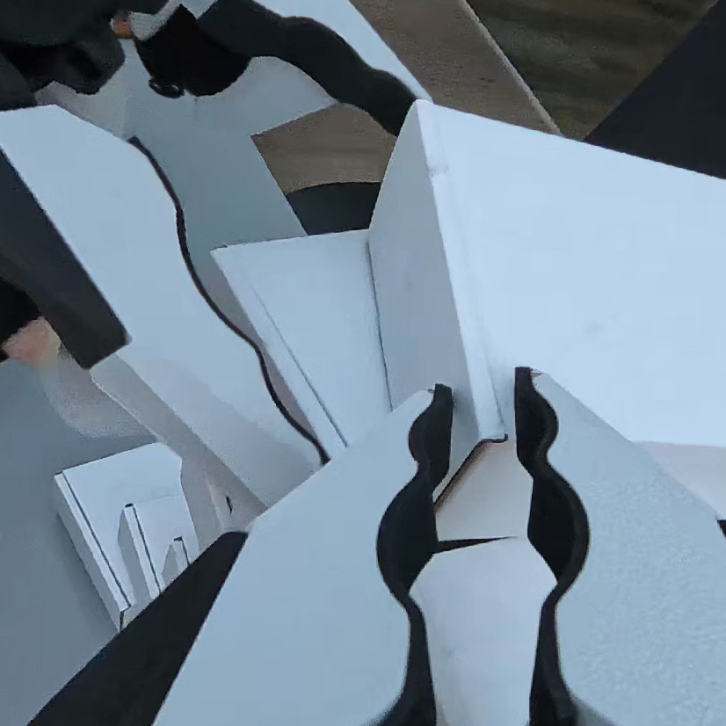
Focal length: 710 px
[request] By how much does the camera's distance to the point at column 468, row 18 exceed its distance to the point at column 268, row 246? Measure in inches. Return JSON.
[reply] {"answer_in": 110.9}
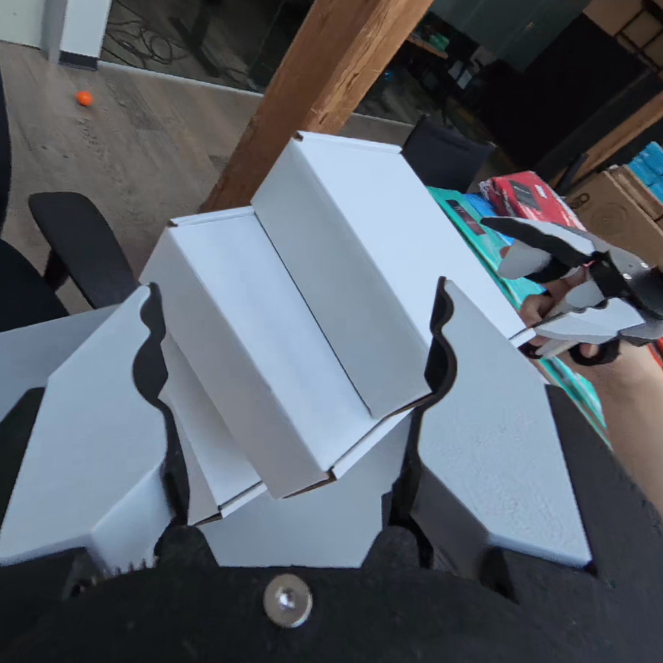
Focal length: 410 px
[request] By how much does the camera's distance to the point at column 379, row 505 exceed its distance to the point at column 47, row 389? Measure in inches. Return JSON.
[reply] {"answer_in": 23.3}
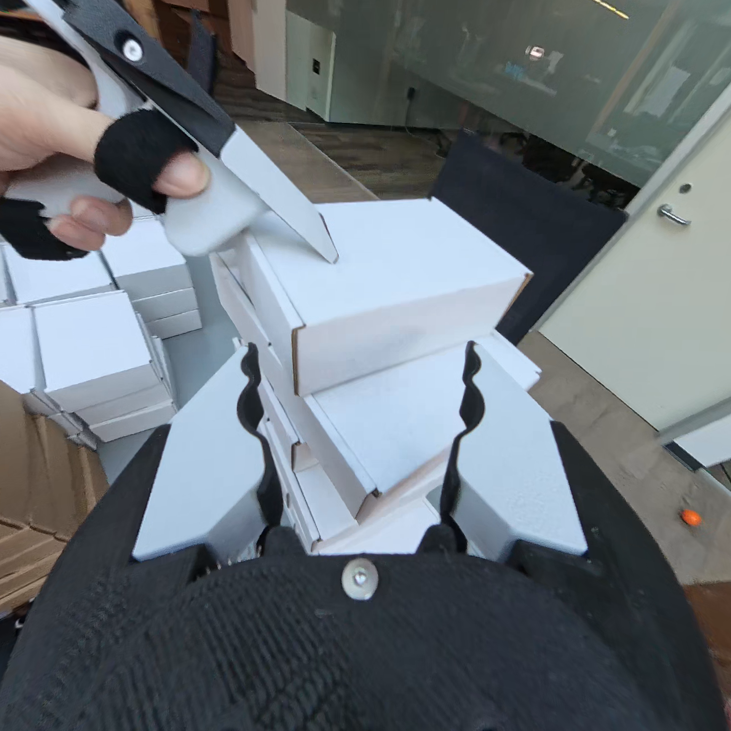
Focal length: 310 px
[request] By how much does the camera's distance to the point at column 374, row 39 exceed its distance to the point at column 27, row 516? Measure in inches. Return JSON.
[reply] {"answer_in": 84.6}
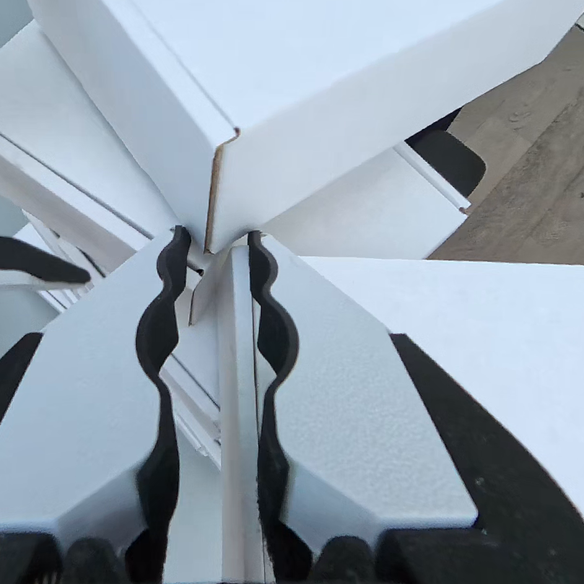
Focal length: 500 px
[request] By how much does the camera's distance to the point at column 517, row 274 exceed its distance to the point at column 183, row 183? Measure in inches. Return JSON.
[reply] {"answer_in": 1.9}
